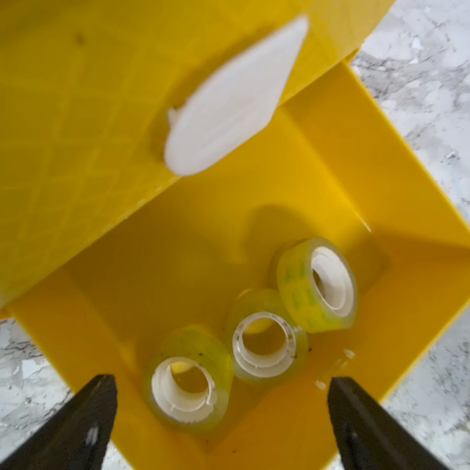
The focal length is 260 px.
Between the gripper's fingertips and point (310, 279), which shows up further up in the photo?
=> point (310, 279)
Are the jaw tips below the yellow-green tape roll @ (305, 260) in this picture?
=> yes
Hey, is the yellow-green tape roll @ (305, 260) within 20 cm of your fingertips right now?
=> yes
